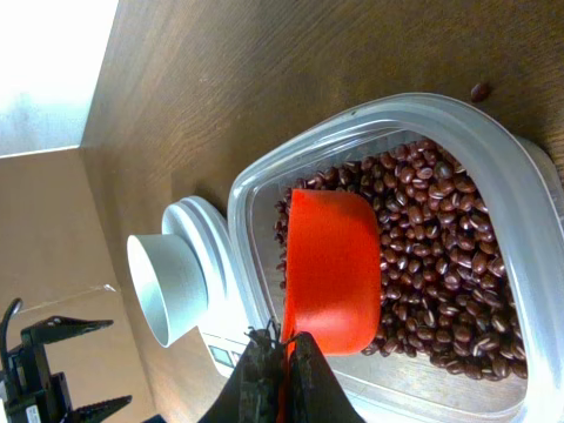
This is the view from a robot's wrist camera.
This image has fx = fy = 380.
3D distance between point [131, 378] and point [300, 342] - 1258 mm
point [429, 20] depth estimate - 172 mm
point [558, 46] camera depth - 135 mm
